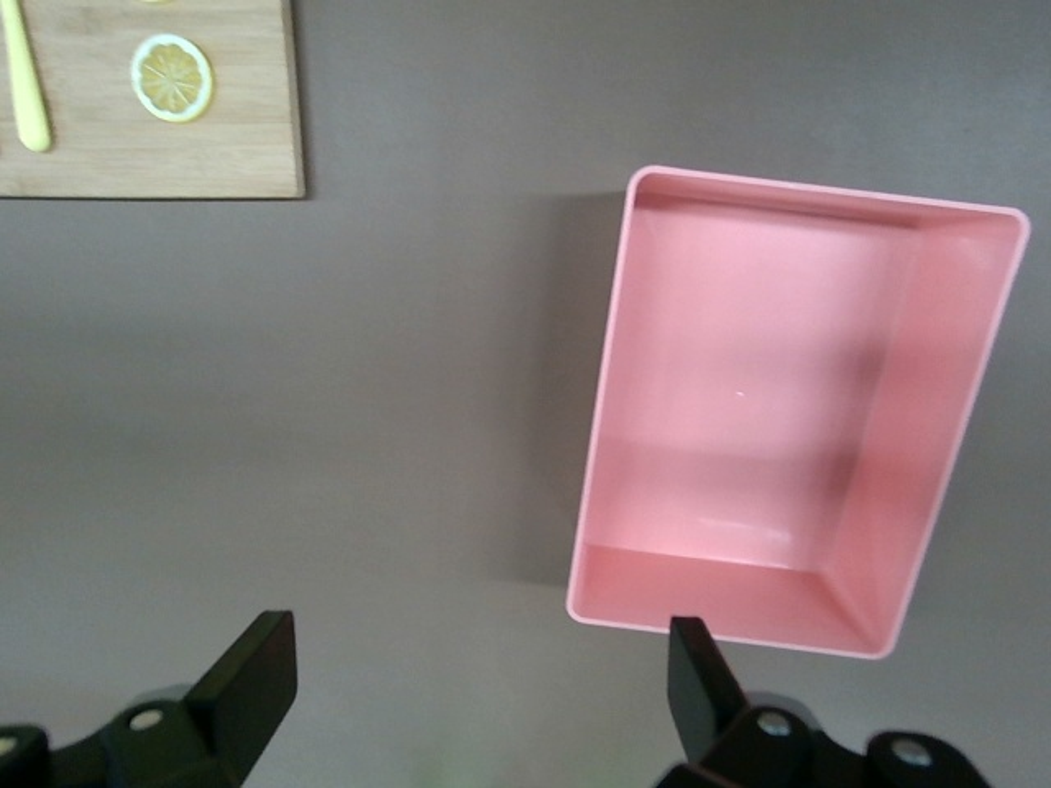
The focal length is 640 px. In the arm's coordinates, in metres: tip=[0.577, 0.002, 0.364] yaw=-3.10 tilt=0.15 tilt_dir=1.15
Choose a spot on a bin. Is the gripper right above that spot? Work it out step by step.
Bin: at (961, 411)
Going straight down, the gripper lands at: (542, 355)
Offset right in the picture: about 0.281 m
Offset up in the picture: about -0.018 m
Picture right, in the arm's axes = (cos(yaw), sin(yaw)) = (cos(-3.10), sin(-3.10)) = (-0.999, -0.042)
Picture up, in the arm's axes = (-sin(yaw), cos(yaw)) = (0.042, -0.999)
Move = offset right * picture right + offset up * picture up = 0.281 * (-0.999, -0.042) + (-0.018) * (0.042, -0.999) = (-0.281, 0.006) m
Goal = tip + move = (0.577, 0.002) + (-0.281, 0.006) = (0.296, 0.008) m
Distance to move = sqrt((-0.281)^2 + 0.006^2) = 0.281 m
Lined up (within 0.02 m)? 0.281 >= 0.02, so no
